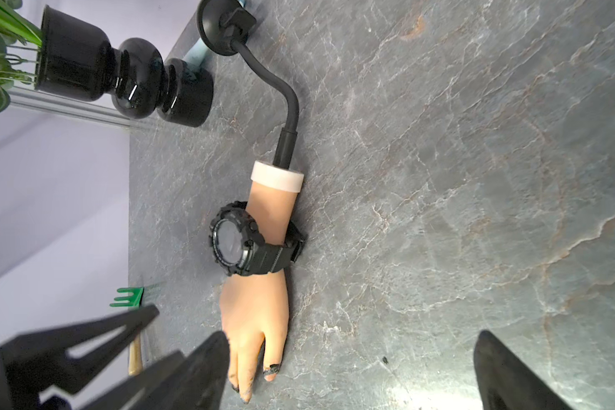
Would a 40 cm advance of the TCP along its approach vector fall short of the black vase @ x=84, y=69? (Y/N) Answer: N.
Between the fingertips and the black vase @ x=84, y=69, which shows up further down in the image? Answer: The fingertips.
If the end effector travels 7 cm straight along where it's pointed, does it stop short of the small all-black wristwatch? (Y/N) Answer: Y.
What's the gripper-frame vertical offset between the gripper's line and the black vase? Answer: 5.9 cm up.
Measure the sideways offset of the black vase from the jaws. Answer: 32.3 cm left.
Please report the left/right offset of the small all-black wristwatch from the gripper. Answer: 8.9 cm left.
